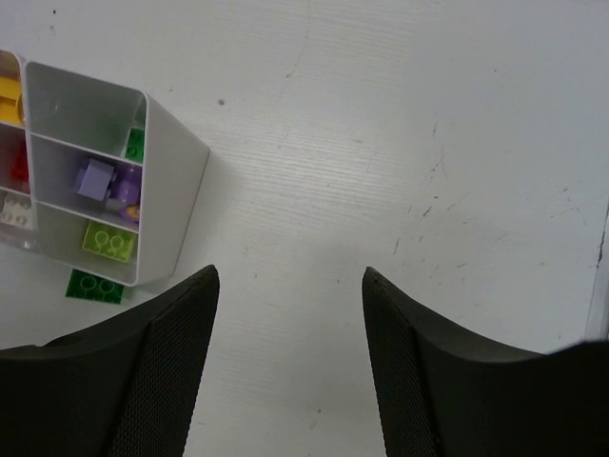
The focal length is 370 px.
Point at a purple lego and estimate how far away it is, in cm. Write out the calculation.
Position in the image: (96, 175)
Opposite edges: (89, 196), (101, 162)
Span in pixels = √((101 − 89)² + (196 − 162)²) = 36 px
Real span ≈ 3.1 cm
Depth = focal length × real span ÷ span in pixels = 370 × 3.1 ÷ 36 = 31.9 cm
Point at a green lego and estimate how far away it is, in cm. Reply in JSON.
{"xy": [86, 286], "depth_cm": 34.5}
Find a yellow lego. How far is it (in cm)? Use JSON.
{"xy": [11, 109], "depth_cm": 30.2}
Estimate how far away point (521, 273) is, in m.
0.353
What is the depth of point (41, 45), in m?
0.399
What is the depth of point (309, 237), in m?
0.370
